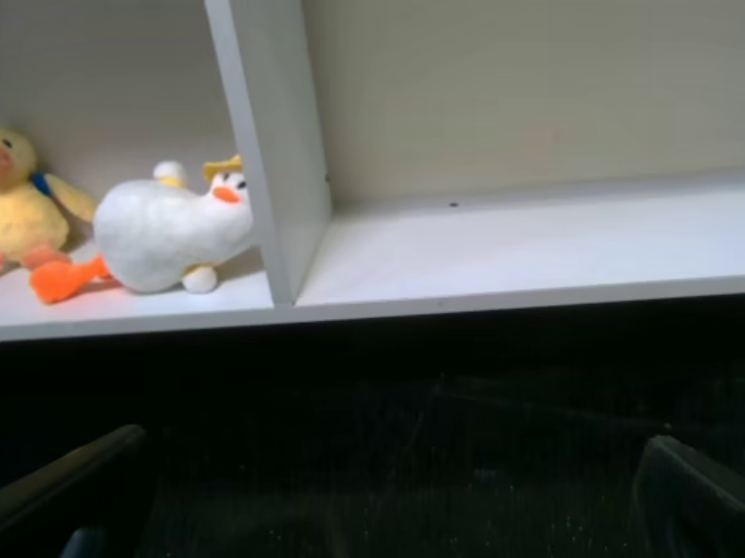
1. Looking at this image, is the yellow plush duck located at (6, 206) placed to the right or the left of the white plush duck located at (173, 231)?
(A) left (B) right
A
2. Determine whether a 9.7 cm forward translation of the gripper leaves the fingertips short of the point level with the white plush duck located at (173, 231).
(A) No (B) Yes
B
